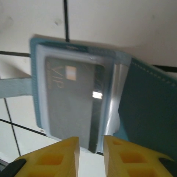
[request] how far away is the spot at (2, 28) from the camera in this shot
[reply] Roughly 14.6 centimeters.
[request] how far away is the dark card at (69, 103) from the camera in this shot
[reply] Roughly 13.4 centimeters.
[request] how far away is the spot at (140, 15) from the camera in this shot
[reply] Roughly 9.5 centimeters.
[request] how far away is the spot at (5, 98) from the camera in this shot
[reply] Roughly 18.9 centimeters.
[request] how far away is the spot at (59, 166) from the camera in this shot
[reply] Roughly 5.8 centimeters.
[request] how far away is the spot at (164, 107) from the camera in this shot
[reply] Roughly 6.9 centimeters.
